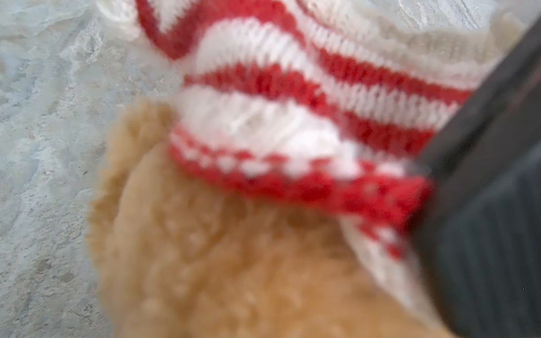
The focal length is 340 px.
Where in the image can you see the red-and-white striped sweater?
(280, 55)

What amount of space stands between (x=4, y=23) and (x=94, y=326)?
0.23 m

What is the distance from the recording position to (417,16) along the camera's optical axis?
41.7 centimetres

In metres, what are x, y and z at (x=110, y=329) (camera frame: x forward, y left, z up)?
(0.176, 0.078, -0.074)

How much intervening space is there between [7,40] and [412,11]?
41.8cm

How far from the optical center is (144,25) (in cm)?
8.8

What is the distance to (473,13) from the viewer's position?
459 mm

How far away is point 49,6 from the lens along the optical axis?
0.946ft

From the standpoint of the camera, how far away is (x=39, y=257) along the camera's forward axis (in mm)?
188

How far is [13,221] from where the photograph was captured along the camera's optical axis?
0.642 feet

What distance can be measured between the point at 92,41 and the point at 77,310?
19.1cm

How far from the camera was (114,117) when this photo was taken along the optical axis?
24.3 cm

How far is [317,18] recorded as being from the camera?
8.3 centimetres

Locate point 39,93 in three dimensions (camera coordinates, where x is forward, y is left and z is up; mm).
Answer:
(243, 153, 48)
